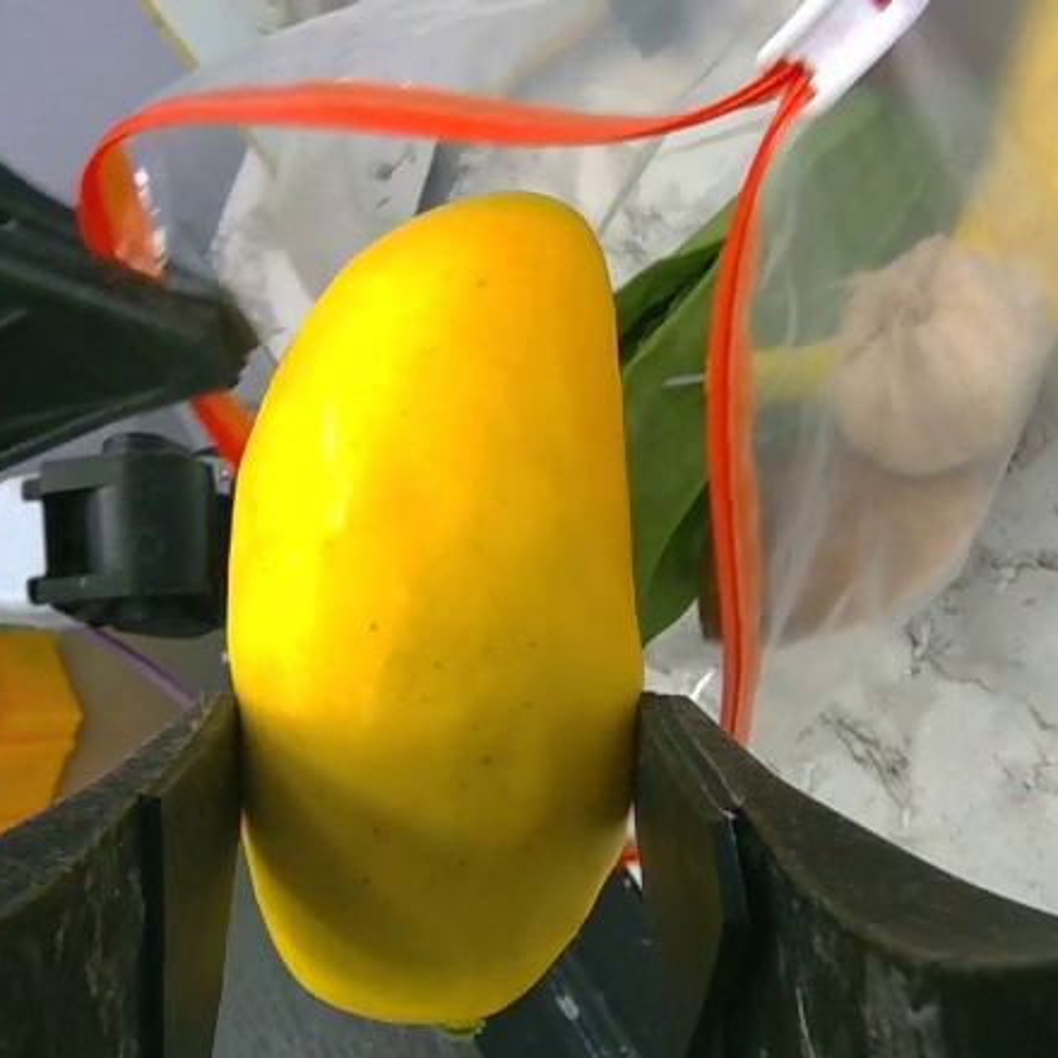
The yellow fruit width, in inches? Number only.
2.1
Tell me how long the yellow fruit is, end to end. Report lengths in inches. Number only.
4.3
